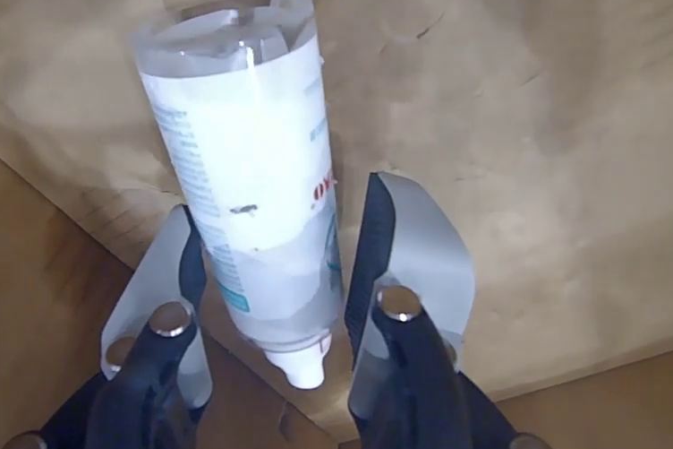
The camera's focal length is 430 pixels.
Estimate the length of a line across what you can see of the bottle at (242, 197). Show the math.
True size ≈ 3.6 cm
Endpoints: (188, 205), (333, 184)
Size in the image = √((333 − 188)² + (205 − 184)²) = 147 px
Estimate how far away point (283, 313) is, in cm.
11.9
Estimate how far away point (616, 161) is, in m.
0.134
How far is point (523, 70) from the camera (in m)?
0.119
